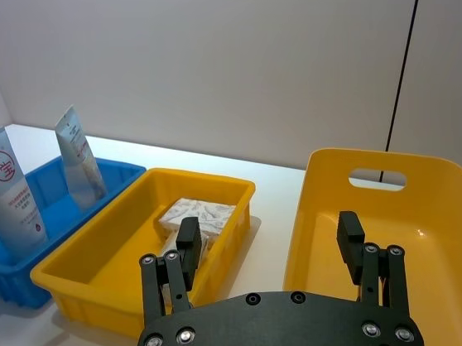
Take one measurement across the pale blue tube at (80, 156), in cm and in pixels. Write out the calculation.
Physical size ≈ 4.0 cm
Opposite edges: (63, 163), (92, 153)
Size in the image = √((92 − 63)² + (163 − 153)²) = 31 px
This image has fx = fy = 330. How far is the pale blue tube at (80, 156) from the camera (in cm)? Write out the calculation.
Distance = focal length × physical size ÷ size in the image = 330 × 4.0 ÷ 31 = 42.6 cm
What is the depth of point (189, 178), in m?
0.487
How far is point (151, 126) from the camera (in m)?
0.704
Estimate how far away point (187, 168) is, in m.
0.640
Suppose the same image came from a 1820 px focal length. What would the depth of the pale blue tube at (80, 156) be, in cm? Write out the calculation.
Distance = focal length × physical size ÷ size in the image = 1820 × 4.0 ÷ 31 = 234.8 cm
